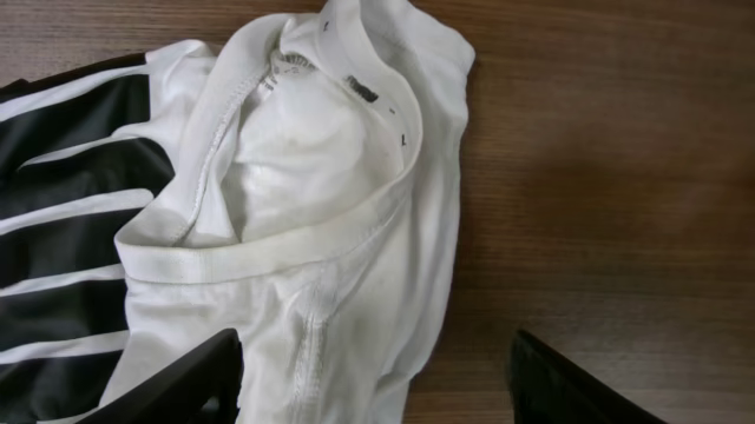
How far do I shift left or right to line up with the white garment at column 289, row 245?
The TCP must translate sideways to align with the white garment at column 289, row 245, by 38 mm to the left.
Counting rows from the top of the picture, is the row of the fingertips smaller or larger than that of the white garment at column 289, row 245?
The row number is larger for the fingertips.
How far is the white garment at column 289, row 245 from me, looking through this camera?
The white garment at column 289, row 245 is at a depth of 165 mm.
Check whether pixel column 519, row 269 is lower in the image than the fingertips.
No.
